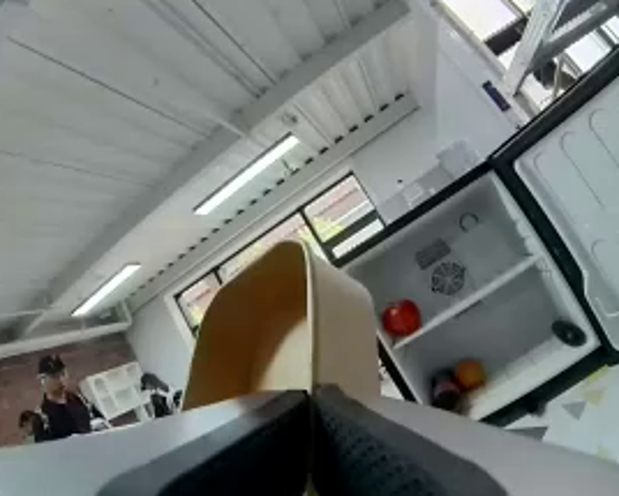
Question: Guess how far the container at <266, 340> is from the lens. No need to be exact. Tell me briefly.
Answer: The container at <266, 340> sits 8in from the camera.

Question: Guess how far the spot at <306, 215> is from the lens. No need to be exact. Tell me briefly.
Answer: The spot at <306, 215> sits 174in from the camera.

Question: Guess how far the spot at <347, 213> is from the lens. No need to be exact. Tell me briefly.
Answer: The spot at <347, 213> sits 169in from the camera.

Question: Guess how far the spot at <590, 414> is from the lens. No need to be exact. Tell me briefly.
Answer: The spot at <590, 414> sits 19in from the camera.

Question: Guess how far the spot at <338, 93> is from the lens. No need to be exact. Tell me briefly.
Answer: The spot at <338, 93> sits 127in from the camera.

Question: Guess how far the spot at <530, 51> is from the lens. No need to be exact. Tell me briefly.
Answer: The spot at <530, 51> sits 27in from the camera.

